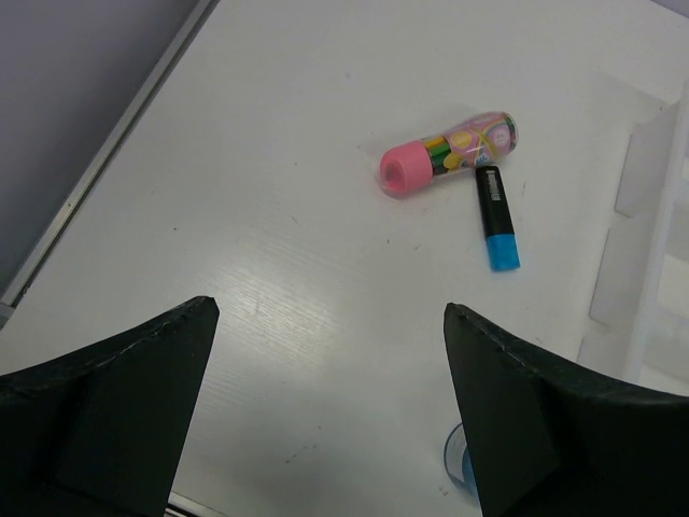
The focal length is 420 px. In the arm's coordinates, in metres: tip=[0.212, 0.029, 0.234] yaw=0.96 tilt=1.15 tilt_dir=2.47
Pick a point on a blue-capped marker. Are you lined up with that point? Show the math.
Blue-capped marker: at (497, 218)
Spot straight below the gripper: (301, 348)
Gap right in the picture ≈ 0.181 m
Gap up in the picture ≈ 0.124 m
Picture right, in the arm's axes = (cos(yaw), sin(yaw)) = (cos(0.96), sin(0.96)) = (0.574, 0.819)
Picture up, in the arm's axes = (-sin(yaw), cos(yaw)) = (-0.819, 0.574)
Move = gap right × picture right + gap up × picture up = 0.181 × (0.574, 0.819) + 0.124 × (-0.819, 0.574) = (0.002, 0.219) m
New position = tip + move = (0.212, 0.029) + (0.002, 0.219) = (0.214, 0.248) m
Distance to move = √(0.002² + 0.219²) = 0.219 m
Lined up (within 0.02 m)? 0.219 ≥ 0.02, so no
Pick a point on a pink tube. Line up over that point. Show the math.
Pink tube: at (448, 151)
Spot straight below the gripper: (301, 348)
Gap right in the picture ≈ 0.123 m
Gap up in the picture ≈ 0.174 m
Picture right, in the arm's axes = (cos(yaw), sin(yaw)) = (cos(0.96), sin(0.96)) = (0.574, 0.819)
Picture up, in the arm's axes = (-sin(yaw), cos(yaw)) = (-0.819, 0.574)
Move = gap right × picture right + gap up × picture up = 0.123 × (0.574, 0.819) + 0.174 × (-0.819, 0.574) = (-0.072, 0.201) m
New position = tip + move = (0.212, 0.029) + (-0.072, 0.201) = (0.140, 0.230) m
Distance to move = √((-0.072)² + 0.201²) = 0.214 m
Lined up before moving (within 0.02 m)? 0.214 ≥ 0.02, so no
